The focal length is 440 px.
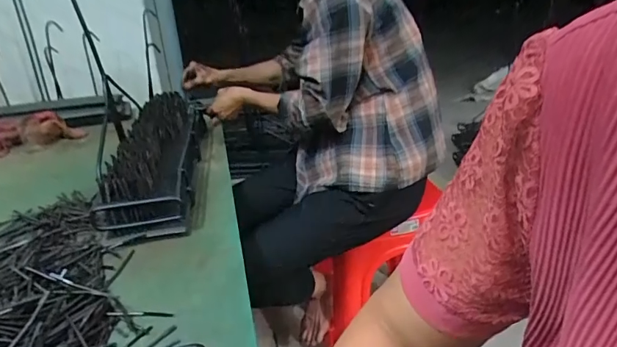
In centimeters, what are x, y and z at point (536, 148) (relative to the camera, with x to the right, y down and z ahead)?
(11.9, -1.3, 22.8)

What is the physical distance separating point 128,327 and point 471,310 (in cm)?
45.0

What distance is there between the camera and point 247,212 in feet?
3.128

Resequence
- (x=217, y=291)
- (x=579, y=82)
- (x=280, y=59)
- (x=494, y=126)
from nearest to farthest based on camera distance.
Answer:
(x=579, y=82) → (x=494, y=126) → (x=217, y=291) → (x=280, y=59)

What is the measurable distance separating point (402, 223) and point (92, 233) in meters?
0.656

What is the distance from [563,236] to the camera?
8.90 inches

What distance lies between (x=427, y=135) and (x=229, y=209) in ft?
1.507

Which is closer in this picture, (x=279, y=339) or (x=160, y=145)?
(x=160, y=145)

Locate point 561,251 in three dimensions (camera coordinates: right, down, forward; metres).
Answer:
(0.132, 0.041, 0.229)

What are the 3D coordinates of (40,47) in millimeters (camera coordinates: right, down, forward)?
(-1142, -536, 1856)

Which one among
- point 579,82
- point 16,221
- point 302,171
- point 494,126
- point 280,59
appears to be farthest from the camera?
point 280,59

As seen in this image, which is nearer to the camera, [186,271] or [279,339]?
[186,271]

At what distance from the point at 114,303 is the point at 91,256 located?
0.150 m

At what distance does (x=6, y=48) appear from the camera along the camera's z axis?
1906 mm

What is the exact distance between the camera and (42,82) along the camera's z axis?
203.0 cm

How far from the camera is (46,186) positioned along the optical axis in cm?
98.5

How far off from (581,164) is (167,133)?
2.844ft

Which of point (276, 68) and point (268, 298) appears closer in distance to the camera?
point (268, 298)

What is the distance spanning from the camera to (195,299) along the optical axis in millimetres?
607

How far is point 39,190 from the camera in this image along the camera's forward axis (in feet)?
3.214

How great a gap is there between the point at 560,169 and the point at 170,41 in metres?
2.281

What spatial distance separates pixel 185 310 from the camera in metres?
0.586

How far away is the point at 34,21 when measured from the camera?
1767 mm
